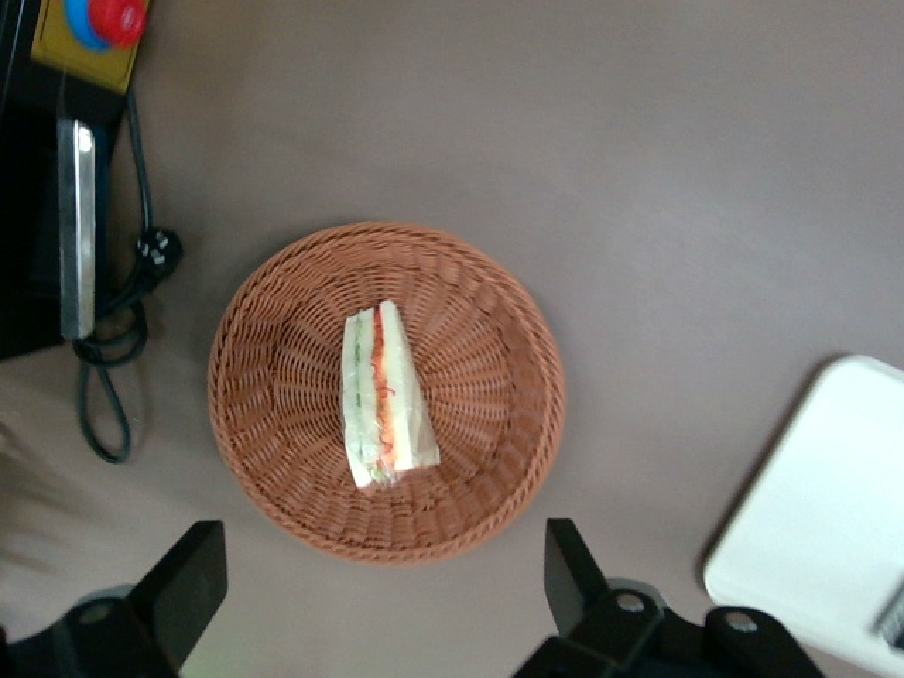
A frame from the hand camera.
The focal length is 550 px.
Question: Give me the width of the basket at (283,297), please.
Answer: about 29.1 cm

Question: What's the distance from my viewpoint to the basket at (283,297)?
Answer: about 45.5 cm

